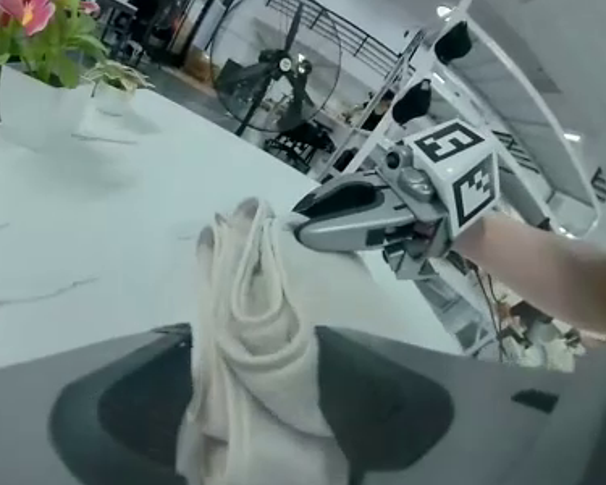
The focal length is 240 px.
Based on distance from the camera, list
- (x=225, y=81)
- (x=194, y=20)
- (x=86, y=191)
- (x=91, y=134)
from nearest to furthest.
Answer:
(x=86, y=191) → (x=91, y=134) → (x=225, y=81) → (x=194, y=20)

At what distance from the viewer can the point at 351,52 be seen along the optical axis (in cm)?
565.9

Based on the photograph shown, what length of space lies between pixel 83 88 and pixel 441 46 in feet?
4.946

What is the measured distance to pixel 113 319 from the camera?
0.110m

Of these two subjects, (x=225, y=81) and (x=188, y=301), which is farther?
(x=225, y=81)

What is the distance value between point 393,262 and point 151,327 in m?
0.234

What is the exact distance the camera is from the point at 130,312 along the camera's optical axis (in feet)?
0.394

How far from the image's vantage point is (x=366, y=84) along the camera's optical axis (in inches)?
234.00

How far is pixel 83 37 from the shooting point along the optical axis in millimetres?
100

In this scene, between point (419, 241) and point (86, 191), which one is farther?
point (419, 241)

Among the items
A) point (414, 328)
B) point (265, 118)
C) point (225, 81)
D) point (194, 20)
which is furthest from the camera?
point (194, 20)

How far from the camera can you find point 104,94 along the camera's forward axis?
0.225 metres

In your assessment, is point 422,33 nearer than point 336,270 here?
No

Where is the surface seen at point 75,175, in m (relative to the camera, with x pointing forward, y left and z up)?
(0.150, 0.197, 0.055)

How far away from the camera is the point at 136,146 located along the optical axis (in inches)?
9.67

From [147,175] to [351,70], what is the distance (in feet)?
24.419

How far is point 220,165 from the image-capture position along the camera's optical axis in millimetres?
368

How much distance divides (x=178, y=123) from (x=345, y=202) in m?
0.364

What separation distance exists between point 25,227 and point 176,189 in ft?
0.528

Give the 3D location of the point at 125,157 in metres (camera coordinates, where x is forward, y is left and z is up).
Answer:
(0.216, 0.197, 0.094)

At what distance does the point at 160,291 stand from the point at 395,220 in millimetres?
193

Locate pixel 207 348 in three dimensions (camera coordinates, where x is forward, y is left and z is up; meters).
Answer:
(0.131, 0.053, -0.063)

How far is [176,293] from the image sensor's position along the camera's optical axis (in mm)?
153
